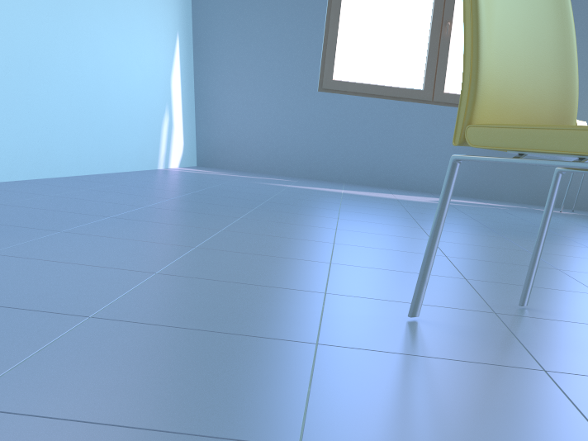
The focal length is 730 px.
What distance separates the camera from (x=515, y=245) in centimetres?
278

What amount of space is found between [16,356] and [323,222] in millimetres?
1968

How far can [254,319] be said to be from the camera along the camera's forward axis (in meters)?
1.25

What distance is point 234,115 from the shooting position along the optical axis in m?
5.95

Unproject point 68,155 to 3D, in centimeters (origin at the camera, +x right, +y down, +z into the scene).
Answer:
(-110, -32, 363)

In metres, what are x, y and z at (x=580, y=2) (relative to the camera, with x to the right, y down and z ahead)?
(2.28, -1.74, 5.65)

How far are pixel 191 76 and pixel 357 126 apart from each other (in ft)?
4.54

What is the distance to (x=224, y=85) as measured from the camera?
5.94 meters

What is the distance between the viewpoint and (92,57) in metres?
3.75

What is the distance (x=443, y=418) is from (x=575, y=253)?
205cm

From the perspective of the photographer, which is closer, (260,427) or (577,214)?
(260,427)

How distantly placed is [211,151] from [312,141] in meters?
0.83

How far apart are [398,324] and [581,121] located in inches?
182

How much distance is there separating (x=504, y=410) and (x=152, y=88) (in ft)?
13.5

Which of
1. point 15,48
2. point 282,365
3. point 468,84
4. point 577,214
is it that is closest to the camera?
point 282,365

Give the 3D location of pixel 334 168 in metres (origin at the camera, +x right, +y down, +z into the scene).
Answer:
(0.33, -0.43, 5.94)

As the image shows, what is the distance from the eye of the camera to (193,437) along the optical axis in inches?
29.6

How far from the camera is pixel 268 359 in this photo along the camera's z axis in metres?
1.03

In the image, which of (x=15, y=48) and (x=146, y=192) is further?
(x=146, y=192)

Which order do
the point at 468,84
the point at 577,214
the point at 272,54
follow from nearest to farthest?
the point at 468,84
the point at 577,214
the point at 272,54

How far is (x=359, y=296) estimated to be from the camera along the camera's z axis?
4.99 ft

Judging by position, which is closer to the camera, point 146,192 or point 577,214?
point 146,192

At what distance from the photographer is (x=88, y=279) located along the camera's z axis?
4.66 ft
